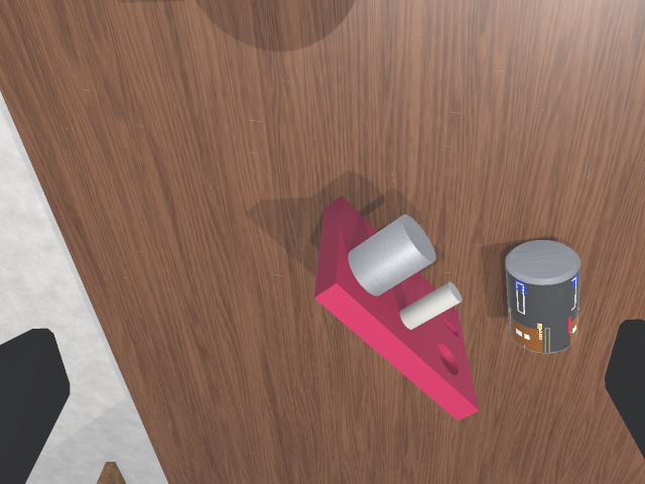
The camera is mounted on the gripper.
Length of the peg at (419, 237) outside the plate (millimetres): 64 millimeters
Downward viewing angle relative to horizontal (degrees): 54 degrees
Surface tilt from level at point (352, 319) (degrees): 0 degrees
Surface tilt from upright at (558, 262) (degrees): 0 degrees
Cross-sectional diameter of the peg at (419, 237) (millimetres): 51 millimeters
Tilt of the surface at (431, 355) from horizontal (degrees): 89 degrees
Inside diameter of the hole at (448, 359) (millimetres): 36 millimeters
